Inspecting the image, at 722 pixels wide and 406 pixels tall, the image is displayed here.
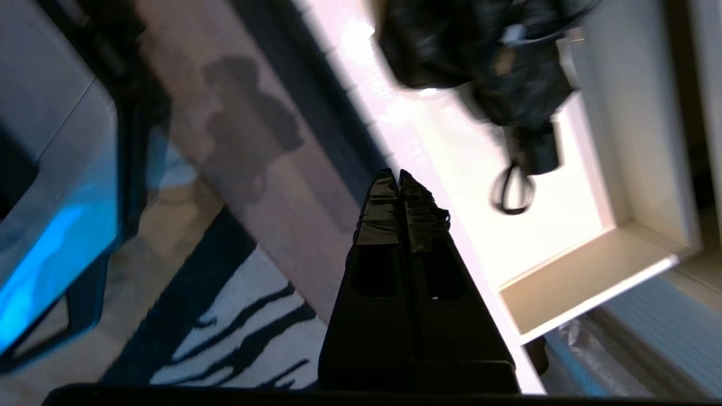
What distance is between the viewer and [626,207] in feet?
1.264

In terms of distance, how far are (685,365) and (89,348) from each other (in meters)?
0.894

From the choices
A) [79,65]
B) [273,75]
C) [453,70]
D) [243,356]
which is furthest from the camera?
[243,356]

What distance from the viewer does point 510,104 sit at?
0.899 ft

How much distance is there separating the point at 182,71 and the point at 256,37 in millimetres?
125

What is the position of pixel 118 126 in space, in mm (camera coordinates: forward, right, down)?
(332, -226, -72)

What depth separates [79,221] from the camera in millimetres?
355

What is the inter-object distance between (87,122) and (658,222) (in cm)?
55.0

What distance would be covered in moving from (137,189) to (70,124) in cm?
8.9

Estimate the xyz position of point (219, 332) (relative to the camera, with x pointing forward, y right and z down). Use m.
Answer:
(0.698, -0.279, 0.247)

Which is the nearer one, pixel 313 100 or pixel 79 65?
pixel 79 65

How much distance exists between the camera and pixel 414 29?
24.1cm

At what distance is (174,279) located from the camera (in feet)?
2.113

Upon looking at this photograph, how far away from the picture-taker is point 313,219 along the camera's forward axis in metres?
0.666

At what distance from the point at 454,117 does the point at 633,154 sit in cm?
17.4

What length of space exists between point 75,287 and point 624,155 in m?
0.575

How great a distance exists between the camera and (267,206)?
0.639 metres

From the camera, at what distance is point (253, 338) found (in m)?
0.716

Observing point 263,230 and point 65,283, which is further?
point 263,230

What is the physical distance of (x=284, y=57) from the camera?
0.588 m

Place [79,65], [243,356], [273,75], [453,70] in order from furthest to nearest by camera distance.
[243,356] > [273,75] > [79,65] > [453,70]

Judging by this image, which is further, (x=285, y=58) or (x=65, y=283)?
(x=285, y=58)

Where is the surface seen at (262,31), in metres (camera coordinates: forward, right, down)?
(0.567, -0.159, -0.271)
